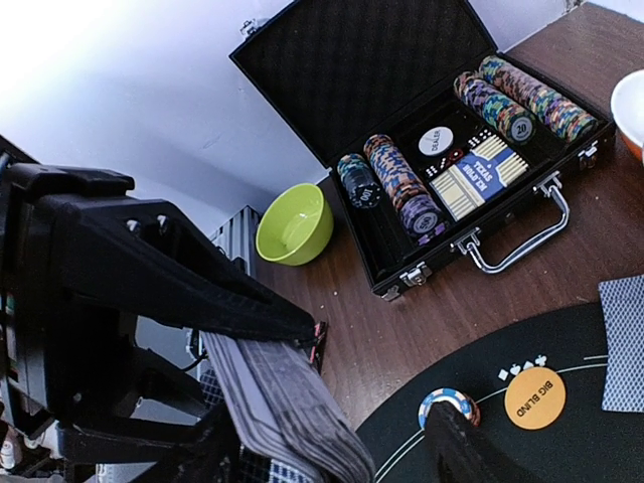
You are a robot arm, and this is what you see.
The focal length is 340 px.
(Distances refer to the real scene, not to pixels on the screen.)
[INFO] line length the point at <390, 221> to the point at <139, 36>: 0.421 meters
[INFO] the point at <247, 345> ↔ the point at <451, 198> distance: 0.285 meters
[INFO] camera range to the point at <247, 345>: 0.088 meters
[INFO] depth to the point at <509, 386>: 0.223 meters
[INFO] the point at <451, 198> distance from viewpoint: 0.324 meters
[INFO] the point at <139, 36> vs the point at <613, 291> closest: the point at <613, 291>
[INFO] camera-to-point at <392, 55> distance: 0.395 meters
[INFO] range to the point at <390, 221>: 0.381 meters
